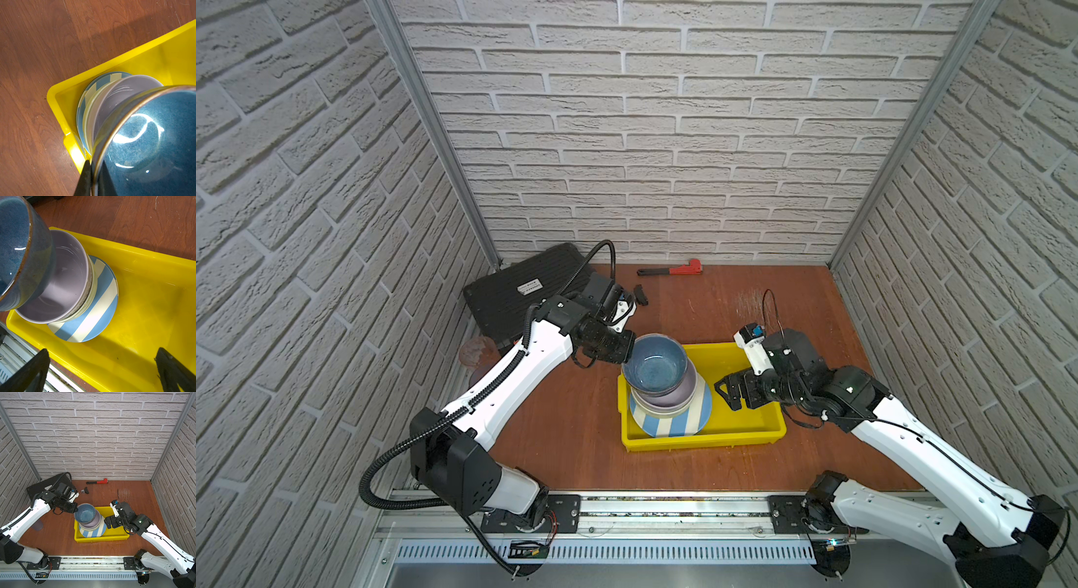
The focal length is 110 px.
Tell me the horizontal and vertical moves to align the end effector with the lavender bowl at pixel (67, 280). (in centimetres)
7.1 to the left, then 0.2 up
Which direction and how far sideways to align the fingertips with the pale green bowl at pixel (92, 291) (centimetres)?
1.6 to the left
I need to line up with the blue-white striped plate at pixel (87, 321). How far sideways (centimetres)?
3.2 to the left
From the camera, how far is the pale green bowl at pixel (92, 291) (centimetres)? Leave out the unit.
20.3
